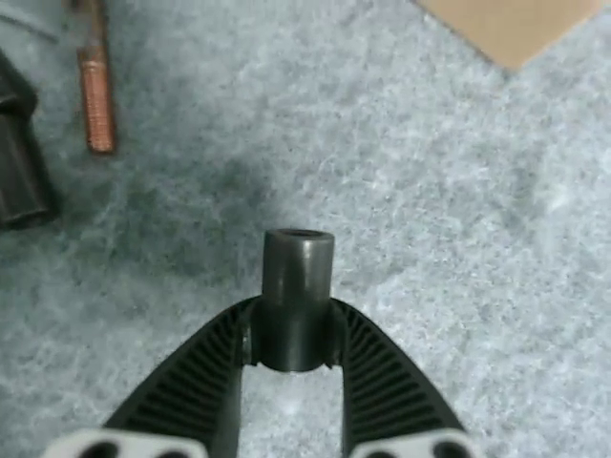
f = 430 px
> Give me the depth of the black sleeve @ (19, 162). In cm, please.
13.3 cm
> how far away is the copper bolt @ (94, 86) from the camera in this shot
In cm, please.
14.8 cm
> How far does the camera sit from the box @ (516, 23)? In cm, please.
15.3 cm
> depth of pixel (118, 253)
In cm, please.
14.7 cm
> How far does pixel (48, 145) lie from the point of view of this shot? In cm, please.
14.7 cm
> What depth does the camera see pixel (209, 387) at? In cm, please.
9.0 cm
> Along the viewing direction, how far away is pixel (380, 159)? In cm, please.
16.1 cm
